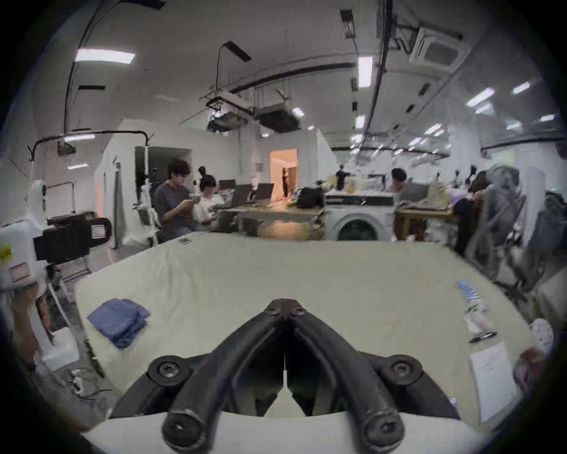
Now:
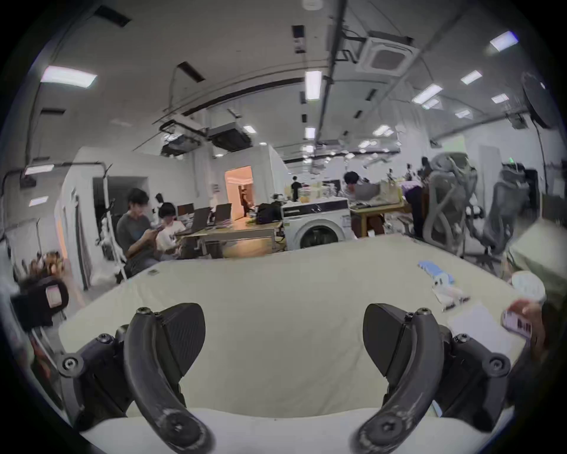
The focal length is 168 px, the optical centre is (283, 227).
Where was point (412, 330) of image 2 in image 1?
on the gripper
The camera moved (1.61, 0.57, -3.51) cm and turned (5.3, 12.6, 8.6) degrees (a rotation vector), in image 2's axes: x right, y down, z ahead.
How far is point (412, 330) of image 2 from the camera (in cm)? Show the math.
Match in image 1: it moves with the camera, so can't triangulate
Depth ≈ 4.2 cm
